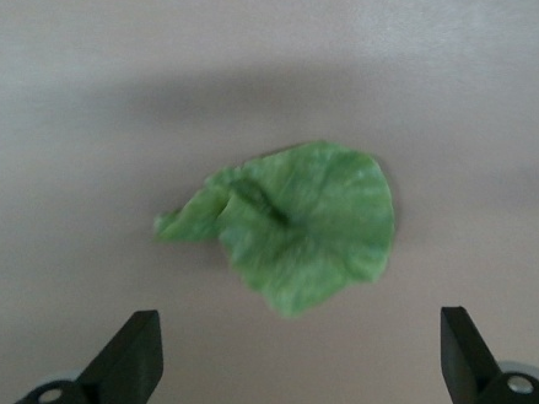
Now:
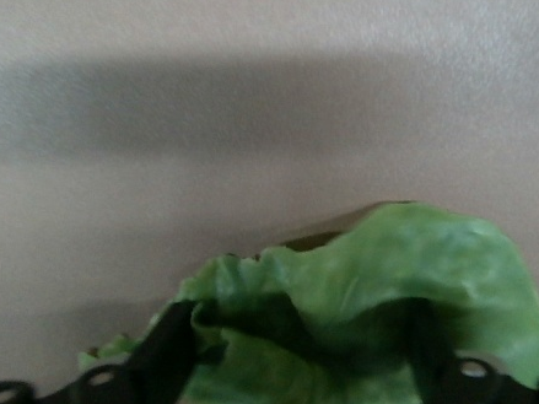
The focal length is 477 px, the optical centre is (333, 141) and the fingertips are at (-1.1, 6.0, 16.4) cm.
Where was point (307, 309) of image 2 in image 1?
[268, 186]
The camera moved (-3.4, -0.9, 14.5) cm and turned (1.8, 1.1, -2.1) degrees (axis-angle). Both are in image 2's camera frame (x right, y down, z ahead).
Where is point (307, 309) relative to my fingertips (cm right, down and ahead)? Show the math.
Same point in image 1: (268, 186)
Lens distortion: small
Without the rotation = (268, 186) rotated by (-1.8, -1.1, 2.1) degrees = (257, 199)
Disparity in y = 199 - 309 = -110 px
Pixels from centre = 199 - 141 = 58 px
Depth = (focal length * move down - pixels from centre * move ahead) / disparity = (477 * (-0.9) - 58 * 14.5) / (-110) = (-429.3 - 841) / (-110) = -1270.3 / (-110) = 11.5 cm
Right of the camera = (x - centre x) * depth / focal length = (307 - 333) * 11.5 / 477 = -0.6 cm
Down from the camera = (y - centre y) * depth / focal length = (309 - 141) * 11.5 / 477 = 4.1 cm
Offset = (right, down, depth) - fingertips = (-0.6, 4.1, 11.5) - (-1.1, 6.0, 16.4) = (0.5, -1.9, -4.9) cm
If I closed now, would that point be between the fingertips? no
